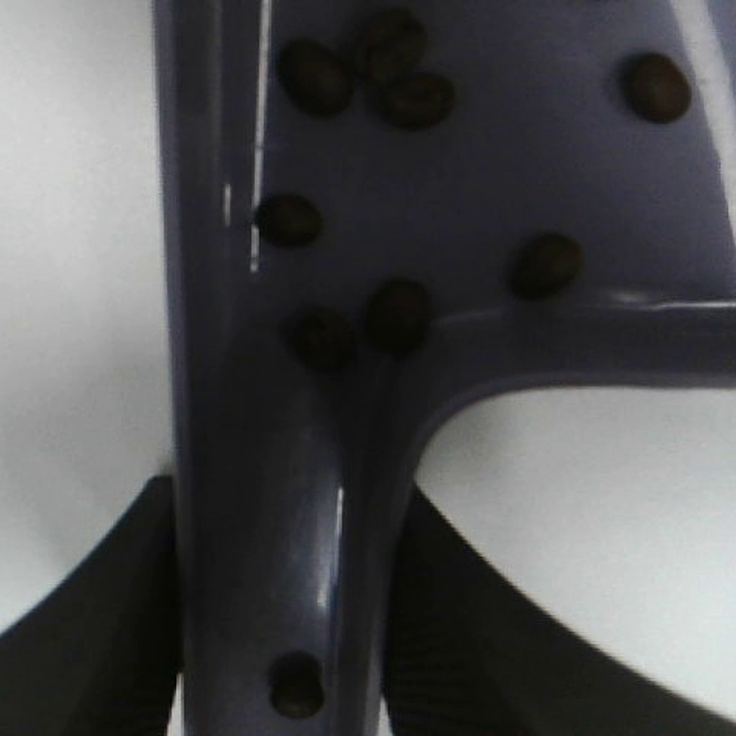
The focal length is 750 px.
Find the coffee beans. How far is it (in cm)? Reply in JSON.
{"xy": [402, 315], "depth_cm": 11.3}
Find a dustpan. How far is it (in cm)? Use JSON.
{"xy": [281, 462], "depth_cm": 12.1}
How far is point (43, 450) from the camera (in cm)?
12.2
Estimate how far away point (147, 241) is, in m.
0.11
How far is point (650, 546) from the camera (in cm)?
13.2
